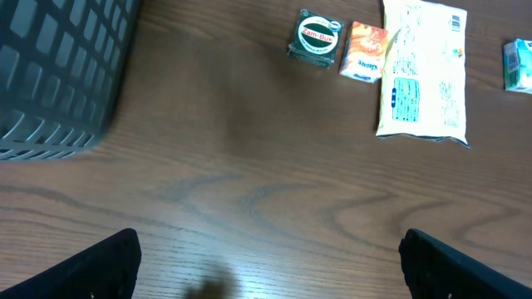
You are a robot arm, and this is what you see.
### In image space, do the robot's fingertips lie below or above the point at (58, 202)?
below

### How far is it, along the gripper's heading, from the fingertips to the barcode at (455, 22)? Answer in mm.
348

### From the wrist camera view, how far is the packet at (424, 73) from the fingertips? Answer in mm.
369

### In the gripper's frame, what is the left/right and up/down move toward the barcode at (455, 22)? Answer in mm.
264 right / 69 up

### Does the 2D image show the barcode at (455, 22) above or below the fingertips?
above

